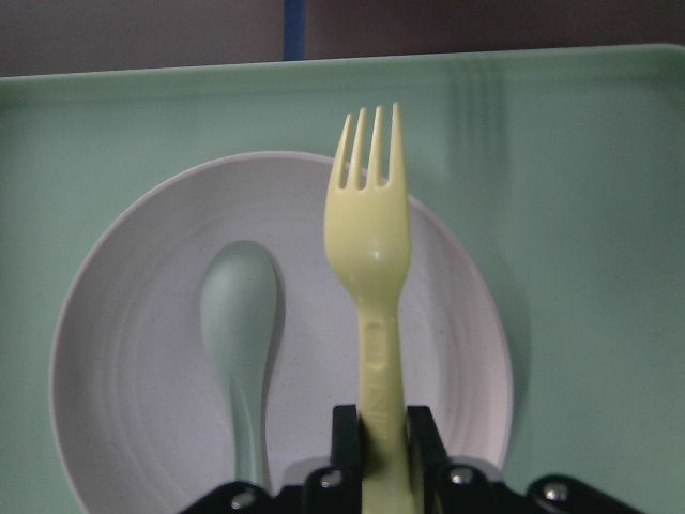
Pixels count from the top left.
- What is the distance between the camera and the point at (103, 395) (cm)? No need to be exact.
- About 23 centimeters from the camera.
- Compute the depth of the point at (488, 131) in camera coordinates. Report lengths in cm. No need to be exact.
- It's roughly 22 centimeters from the lens.
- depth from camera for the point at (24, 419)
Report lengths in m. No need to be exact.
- Looks like 0.25 meters.
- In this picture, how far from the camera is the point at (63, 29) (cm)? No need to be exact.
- Roughly 25 centimeters from the viewpoint.
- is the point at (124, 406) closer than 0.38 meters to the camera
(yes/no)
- Yes.
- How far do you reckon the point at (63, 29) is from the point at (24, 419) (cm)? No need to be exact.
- Around 20 centimeters, point to point.
